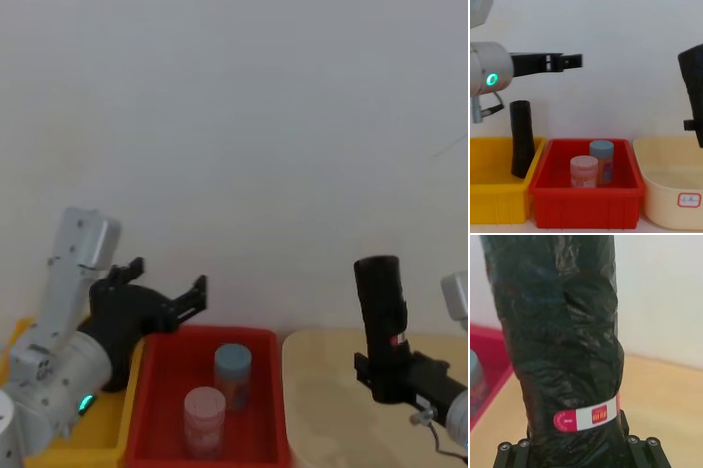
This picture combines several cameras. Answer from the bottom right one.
Measured from the camera, the label at pixel (586, 416) is 11.2cm away.
Measured from the camera, point (487, 282) is 31.5cm away.
Measured from the camera, point (662, 306) is 26.2cm away.
Measured from the camera, point (499, 441) is 27.1cm away.
Measured from the camera, point (701, 426) is 31.4cm away.
